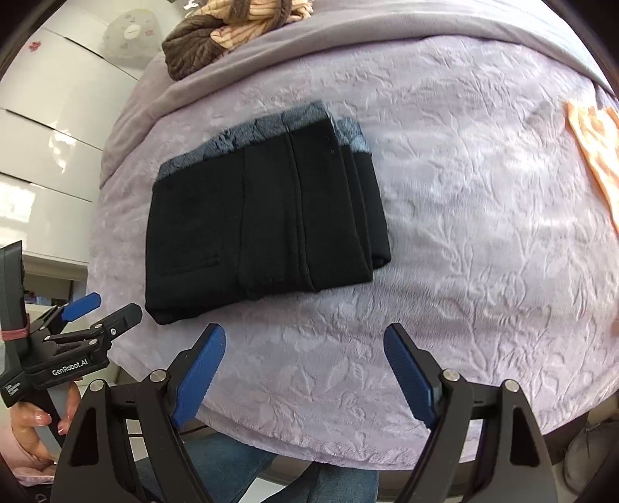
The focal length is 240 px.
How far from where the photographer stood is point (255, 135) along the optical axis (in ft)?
0.73

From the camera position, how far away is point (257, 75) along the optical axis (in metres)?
0.32

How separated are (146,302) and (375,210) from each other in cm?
28.1

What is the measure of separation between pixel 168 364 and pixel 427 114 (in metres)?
0.48

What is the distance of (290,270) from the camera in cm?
18.4

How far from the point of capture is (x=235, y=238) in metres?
0.21

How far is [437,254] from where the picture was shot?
186 millimetres

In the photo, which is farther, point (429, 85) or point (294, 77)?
point (294, 77)

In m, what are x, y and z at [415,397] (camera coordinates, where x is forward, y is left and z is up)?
(0.072, -0.041, -0.050)

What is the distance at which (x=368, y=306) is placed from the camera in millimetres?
207

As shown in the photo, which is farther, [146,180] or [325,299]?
[146,180]

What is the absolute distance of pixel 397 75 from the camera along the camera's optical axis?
22.0 cm

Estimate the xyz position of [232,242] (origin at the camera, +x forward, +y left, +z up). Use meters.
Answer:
(0.213, 0.066, 0.021)

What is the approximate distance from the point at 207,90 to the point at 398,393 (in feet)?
1.86

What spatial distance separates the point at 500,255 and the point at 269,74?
41.5 centimetres

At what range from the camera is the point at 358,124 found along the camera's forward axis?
0.24m

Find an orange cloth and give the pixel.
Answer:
(596,147)

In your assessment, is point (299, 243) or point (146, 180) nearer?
point (299, 243)
